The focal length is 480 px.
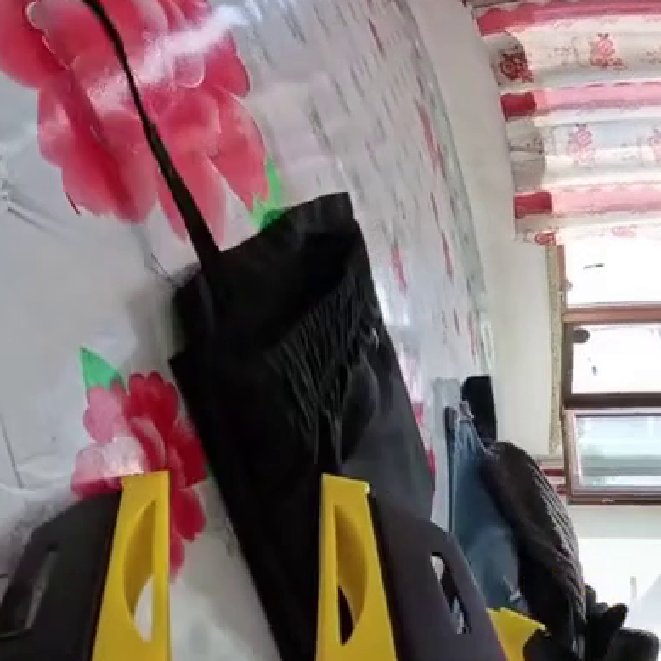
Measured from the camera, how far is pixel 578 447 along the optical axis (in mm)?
2713

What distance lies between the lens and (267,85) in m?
0.342

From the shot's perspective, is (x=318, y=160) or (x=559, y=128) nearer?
(x=318, y=160)

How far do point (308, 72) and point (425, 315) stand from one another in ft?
1.659

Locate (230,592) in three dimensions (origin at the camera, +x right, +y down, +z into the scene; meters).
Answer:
(-0.046, 0.120, 0.195)

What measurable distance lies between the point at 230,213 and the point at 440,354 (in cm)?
78.0

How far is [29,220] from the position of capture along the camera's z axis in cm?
13.9

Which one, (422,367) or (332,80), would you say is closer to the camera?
(332,80)

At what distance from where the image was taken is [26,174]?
0.459ft

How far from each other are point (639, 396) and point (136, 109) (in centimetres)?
310.8

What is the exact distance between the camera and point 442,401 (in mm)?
937

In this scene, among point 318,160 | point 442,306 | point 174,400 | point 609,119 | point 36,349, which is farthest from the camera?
point 609,119

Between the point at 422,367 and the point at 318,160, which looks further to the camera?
the point at 422,367

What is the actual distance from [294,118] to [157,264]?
24.1 centimetres

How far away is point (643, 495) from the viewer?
2.390 m

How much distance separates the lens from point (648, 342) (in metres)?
2.419

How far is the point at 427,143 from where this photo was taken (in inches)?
54.06

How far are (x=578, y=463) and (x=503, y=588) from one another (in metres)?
1.940

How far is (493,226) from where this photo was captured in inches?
78.93

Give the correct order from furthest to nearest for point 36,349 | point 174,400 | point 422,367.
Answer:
point 422,367 > point 174,400 > point 36,349

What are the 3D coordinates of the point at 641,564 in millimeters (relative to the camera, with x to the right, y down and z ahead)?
(1844, 1168, 2211)

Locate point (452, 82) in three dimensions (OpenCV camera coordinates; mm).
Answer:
(460, -932, 1696)

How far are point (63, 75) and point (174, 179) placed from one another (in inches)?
2.75
